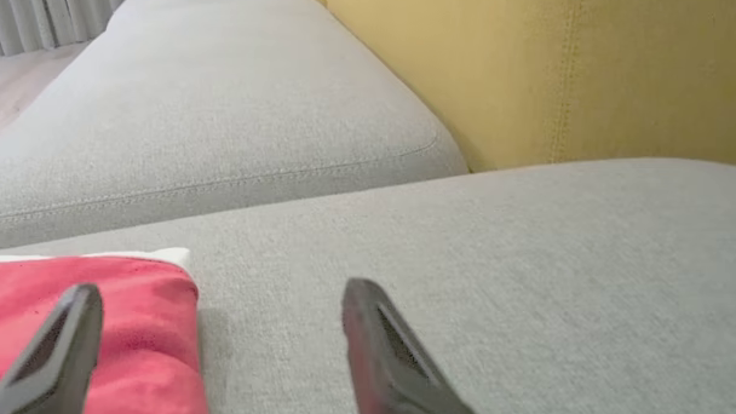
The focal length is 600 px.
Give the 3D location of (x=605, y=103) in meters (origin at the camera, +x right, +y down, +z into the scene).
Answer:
(0.194, -0.086, 0.573)

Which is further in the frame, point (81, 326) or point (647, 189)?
point (647, 189)

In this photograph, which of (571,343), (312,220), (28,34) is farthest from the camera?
(28,34)

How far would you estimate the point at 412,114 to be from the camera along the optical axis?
0.647 m

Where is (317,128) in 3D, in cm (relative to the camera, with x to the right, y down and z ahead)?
(-5.0, -7.7, 60.2)

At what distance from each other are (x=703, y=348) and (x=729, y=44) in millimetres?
383

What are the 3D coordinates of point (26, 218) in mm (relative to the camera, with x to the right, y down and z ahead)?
(-324, 8, 518)

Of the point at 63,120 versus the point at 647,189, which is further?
the point at 63,120

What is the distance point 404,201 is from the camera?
407 mm

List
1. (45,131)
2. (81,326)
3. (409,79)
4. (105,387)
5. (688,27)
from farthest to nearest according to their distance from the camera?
(409,79) → (45,131) → (688,27) → (105,387) → (81,326)

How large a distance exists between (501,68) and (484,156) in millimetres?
94

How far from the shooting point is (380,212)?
1.274 ft

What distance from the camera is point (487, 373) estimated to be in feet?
0.810

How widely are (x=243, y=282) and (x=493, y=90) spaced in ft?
1.370

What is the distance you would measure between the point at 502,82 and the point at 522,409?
451 mm

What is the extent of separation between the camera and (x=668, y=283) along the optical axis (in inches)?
12.10

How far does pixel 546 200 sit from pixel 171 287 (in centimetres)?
24.5

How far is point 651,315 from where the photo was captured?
284mm

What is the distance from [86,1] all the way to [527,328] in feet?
11.968

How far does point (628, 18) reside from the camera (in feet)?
1.777

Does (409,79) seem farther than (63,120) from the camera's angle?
Yes

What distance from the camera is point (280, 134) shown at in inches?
23.39

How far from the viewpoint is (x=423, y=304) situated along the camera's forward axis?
0.288 metres
